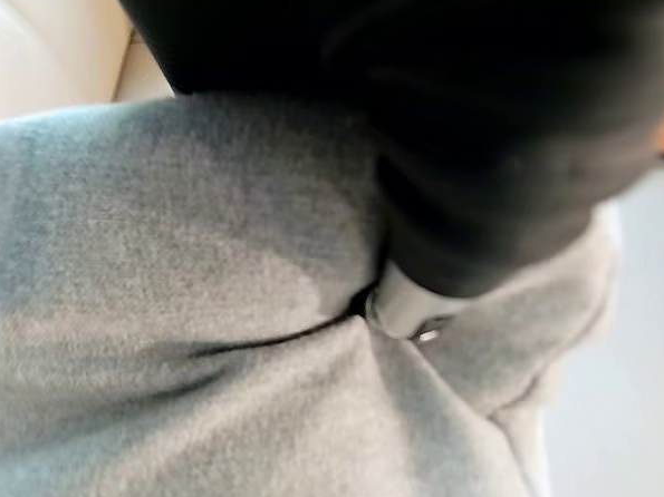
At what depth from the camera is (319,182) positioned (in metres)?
0.075

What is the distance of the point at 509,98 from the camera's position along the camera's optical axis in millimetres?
49

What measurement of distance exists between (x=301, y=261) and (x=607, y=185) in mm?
57

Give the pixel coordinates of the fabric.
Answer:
(179, 342)

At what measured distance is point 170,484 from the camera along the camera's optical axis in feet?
0.236

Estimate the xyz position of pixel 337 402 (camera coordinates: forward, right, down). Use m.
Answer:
(0.084, 0.001, 0.038)

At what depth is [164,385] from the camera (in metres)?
0.076

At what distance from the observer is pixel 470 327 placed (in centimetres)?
9.4

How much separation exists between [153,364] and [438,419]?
7.3cm

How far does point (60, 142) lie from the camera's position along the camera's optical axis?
68 millimetres

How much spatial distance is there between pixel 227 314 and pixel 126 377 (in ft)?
0.082

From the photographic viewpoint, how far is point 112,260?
68mm

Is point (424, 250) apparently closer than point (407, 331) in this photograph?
Yes

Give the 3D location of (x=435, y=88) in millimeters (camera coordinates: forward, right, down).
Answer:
(54, 16, -24)

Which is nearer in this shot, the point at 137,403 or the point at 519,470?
the point at 137,403

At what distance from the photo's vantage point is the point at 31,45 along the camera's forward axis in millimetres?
434

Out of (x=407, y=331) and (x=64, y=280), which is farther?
(x=407, y=331)

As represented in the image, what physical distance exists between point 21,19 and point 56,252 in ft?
1.756
